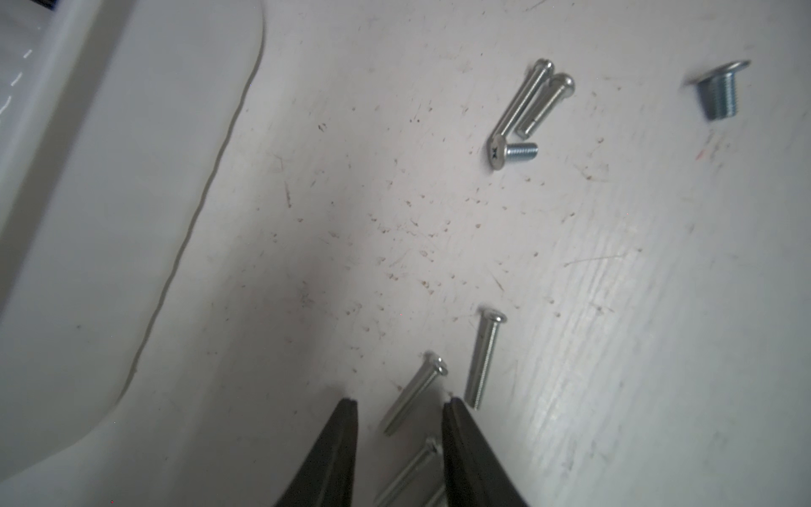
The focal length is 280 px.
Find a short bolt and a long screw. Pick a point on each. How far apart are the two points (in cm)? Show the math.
Short bolt: pixel (720, 92), depth ≈ 9.8 cm
Long screw: pixel (414, 392), depth ≈ 10.7 cm
Gap in the image plane ≈ 14.6 cm
Depth gap = 10.7 - 9.8 = 0.9 cm
Total distance = sqrt(gap in the image plane^2 + depth gap^2) = sqrt(14.6^2 + 0.9^2) = 14.6 cm
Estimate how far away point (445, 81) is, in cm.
12.0
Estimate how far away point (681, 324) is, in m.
0.096
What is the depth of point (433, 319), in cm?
11.0
